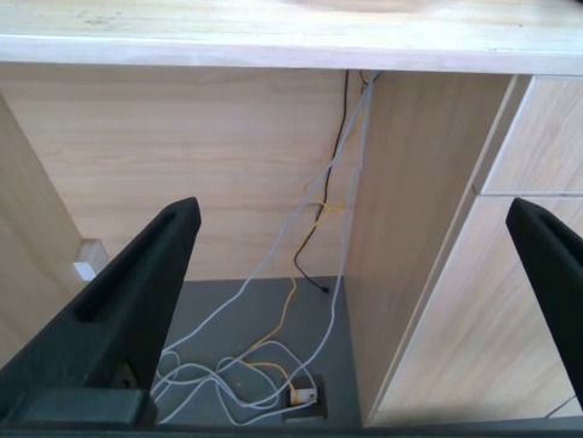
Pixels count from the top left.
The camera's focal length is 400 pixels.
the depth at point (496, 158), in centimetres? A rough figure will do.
35 cm, roughly.
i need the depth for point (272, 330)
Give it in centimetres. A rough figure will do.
Depth: 122 cm.
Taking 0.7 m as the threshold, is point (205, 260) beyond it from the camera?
yes
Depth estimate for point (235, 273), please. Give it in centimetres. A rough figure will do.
I'd say 132 cm.
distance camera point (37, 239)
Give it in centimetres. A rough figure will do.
Looks like 98 cm.
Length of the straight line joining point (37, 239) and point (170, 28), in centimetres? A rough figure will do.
That's roughly 88 cm.
